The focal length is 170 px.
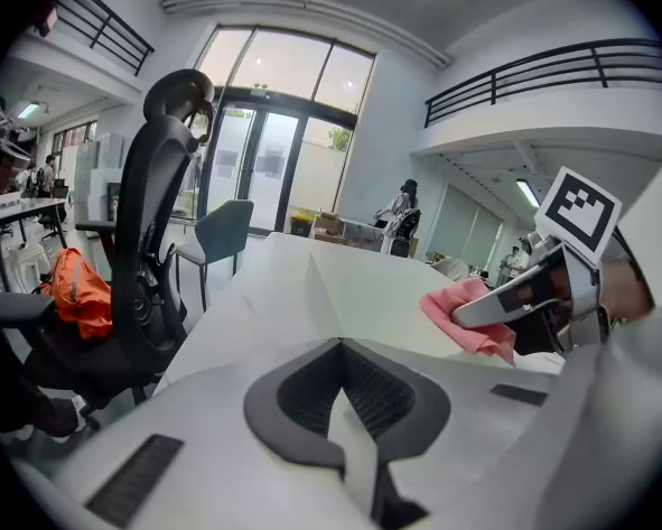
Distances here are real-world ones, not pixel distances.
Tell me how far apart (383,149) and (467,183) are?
2.521 m

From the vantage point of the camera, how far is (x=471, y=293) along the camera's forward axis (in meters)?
0.159

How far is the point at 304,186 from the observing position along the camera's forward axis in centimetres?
306.6

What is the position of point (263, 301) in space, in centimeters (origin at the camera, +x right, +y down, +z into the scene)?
(-9.5, 5.3, 23.2)

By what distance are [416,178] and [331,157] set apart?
181.7 centimetres

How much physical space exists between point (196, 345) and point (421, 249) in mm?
4304

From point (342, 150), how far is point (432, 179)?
2.079 meters

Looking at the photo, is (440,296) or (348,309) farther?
(348,309)

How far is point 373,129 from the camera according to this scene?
101.84 inches

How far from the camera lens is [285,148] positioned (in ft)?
8.878

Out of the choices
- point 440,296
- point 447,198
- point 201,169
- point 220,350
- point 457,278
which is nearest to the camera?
point 220,350

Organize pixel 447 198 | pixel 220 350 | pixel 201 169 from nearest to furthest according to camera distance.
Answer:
pixel 220 350, pixel 201 169, pixel 447 198

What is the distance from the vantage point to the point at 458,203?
3.517 m

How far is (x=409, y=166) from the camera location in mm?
2933

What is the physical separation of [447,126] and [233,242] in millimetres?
3421

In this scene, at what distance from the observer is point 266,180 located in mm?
2874

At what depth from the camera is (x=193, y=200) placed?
248.4 cm

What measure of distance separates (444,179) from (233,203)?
13.794 feet

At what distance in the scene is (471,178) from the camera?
323.8 cm

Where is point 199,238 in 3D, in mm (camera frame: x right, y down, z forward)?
(-736, -143, 820)

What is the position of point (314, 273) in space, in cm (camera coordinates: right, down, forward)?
(-3.6, 1.9, 36.0)

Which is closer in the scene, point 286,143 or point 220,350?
point 220,350

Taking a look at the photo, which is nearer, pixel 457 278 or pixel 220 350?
pixel 220 350
